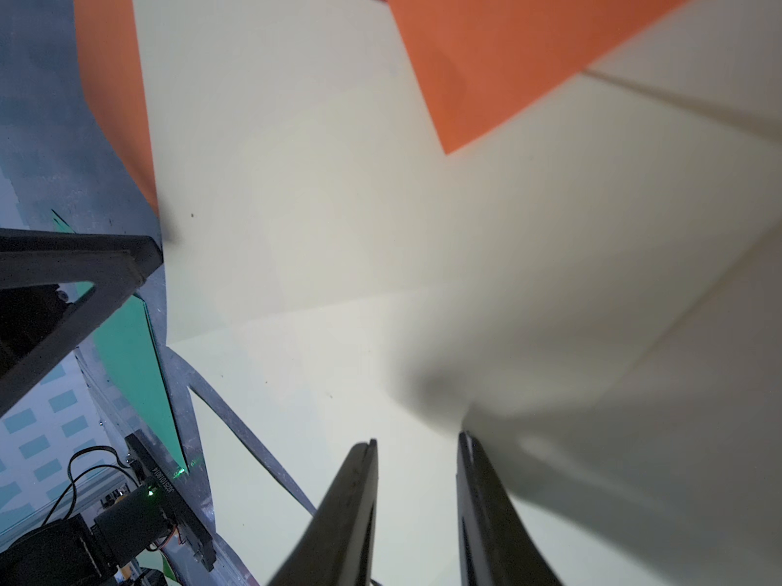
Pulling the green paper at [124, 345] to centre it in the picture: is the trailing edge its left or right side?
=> left
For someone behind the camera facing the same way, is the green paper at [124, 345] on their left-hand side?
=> yes
